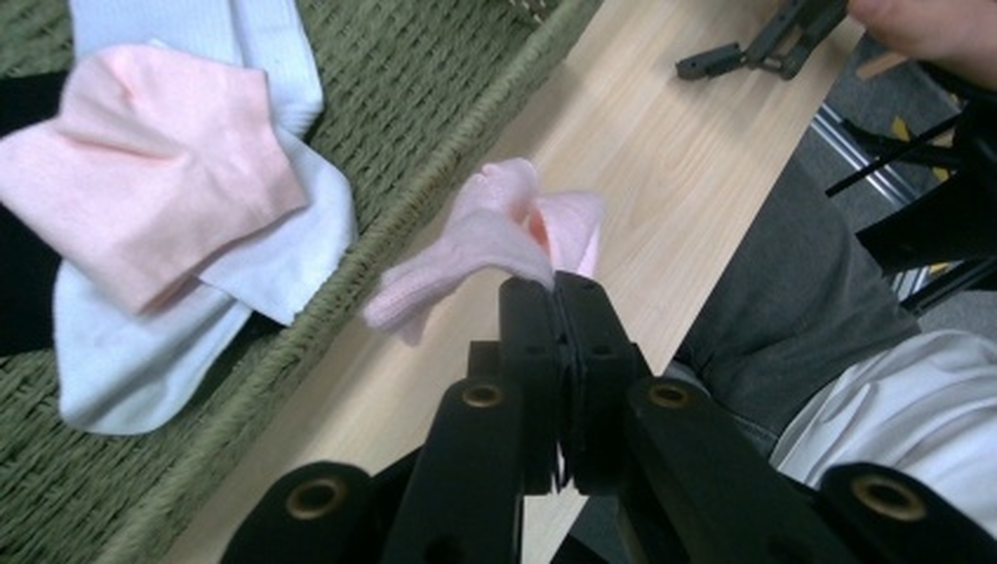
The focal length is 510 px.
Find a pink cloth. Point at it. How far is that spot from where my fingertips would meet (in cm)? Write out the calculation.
Where the fingertips would meet: at (542, 316), depth ≈ 11.4 cm
Pink cloth: at (146, 177), depth ≈ 20.8 cm
Ahead = object depth - fingertip depth = 20.8 - 11.4 = 9.4 cm
Right of the fingertips ≈ -15.4 cm
Down from the fingertips ≈ -5.1 cm
Straight-line distance = sqrt(ahead^2 + right^2 + down^2) = sqrt(9.4^2 + (-15.4)^2 + (-5.1)^2) = 18.7 cm
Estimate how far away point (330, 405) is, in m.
0.261
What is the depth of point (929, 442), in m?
0.335
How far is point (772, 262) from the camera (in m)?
0.432
